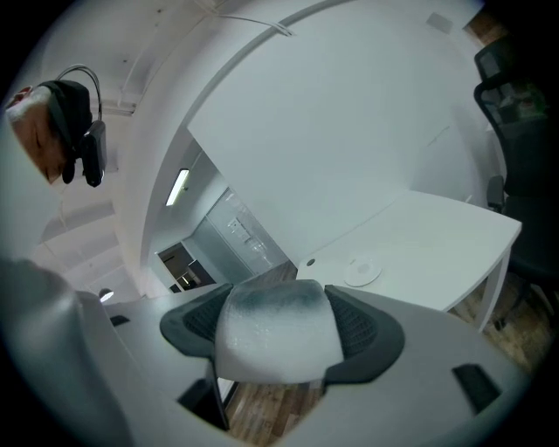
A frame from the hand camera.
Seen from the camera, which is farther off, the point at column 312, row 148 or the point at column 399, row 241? the point at column 312, row 148
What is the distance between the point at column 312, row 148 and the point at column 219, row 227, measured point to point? around 4.10m
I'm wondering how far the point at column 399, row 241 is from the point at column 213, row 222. around 4.55m
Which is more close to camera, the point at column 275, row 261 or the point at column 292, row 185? the point at column 292, row 185
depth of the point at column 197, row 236 around 4.63m
